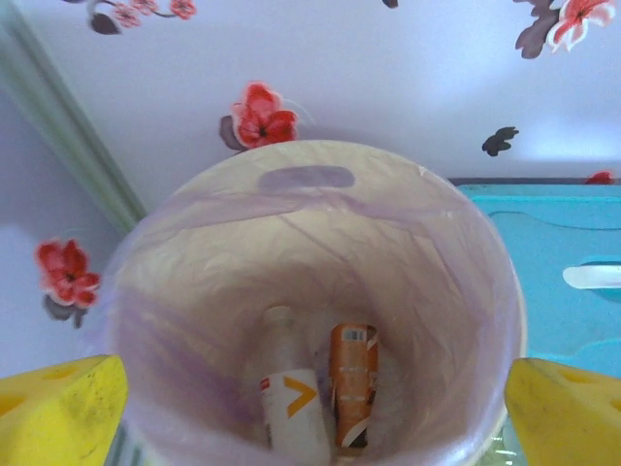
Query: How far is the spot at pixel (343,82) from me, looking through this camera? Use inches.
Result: 14.6in.
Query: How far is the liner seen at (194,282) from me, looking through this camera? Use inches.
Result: 13.3in.
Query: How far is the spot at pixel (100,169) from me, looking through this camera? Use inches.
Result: 17.5in.
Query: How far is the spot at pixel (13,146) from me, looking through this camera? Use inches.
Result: 13.9in.
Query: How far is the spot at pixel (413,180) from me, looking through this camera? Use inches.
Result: 11.6in.
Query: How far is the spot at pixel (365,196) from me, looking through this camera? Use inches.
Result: 13.3in.
